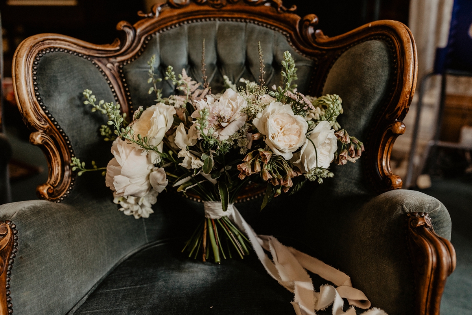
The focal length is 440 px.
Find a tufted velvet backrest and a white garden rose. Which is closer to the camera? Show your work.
Tufted velvet backrest: at (217, 56), depth ≈ 95.3 cm
White garden rose: at (128, 170), depth ≈ 70.5 cm
Compare the depths: 70.5 < 95.3
Answer: white garden rose
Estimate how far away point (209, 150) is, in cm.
70.0
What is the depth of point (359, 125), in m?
0.81
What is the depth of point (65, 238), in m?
0.75
